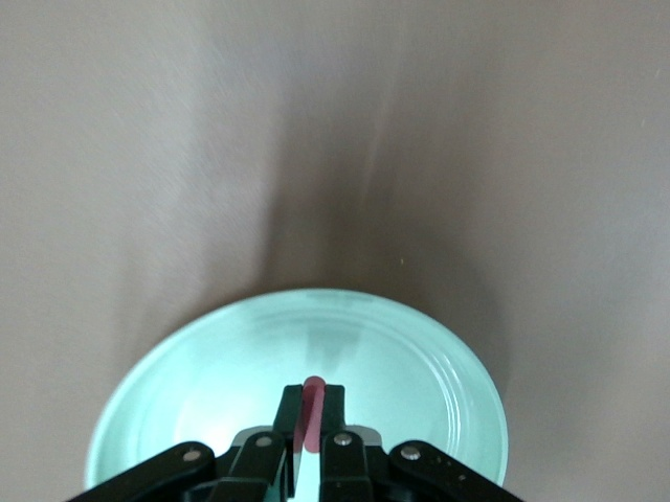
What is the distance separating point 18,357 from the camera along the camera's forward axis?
0.182 m

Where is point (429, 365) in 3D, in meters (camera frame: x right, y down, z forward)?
(0.044, 0.053, 0.196)

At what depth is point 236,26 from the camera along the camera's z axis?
16.2 centimetres

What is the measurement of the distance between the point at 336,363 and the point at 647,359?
0.180 m

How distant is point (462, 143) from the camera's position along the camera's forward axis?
18.6 centimetres

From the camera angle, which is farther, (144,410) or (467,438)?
(467,438)

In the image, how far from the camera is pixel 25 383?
186mm

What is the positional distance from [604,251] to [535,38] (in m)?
0.112

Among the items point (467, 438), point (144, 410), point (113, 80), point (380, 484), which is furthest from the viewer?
point (467, 438)

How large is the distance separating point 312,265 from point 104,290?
94 mm

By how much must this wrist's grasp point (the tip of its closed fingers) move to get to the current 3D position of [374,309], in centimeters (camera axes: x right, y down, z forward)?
(2.6, -3.9, 0.9)

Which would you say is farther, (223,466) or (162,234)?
(162,234)

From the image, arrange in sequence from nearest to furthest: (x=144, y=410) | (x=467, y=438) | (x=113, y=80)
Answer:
(x=113, y=80)
(x=144, y=410)
(x=467, y=438)

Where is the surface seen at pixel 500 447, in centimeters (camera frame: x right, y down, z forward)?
(8.0, 9.4, 19.8)

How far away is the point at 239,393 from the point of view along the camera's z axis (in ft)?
0.635

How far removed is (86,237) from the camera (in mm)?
174

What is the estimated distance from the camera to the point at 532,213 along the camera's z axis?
199 mm

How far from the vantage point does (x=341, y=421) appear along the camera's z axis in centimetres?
13.3

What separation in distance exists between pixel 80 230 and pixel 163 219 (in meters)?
0.036

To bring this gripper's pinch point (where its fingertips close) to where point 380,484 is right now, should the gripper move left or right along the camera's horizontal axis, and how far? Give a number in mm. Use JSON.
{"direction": "right", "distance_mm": 21}

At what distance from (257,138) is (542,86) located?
0.433ft

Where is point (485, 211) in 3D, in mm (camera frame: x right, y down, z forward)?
(71, -21, 195)

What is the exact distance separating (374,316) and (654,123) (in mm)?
166

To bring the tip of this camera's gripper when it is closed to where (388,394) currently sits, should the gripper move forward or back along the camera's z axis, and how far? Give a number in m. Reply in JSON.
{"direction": "forward", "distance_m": 0.038}

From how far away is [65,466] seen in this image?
0.652ft

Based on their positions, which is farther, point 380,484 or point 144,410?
point 144,410

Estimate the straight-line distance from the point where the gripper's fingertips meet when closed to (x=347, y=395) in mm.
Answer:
41
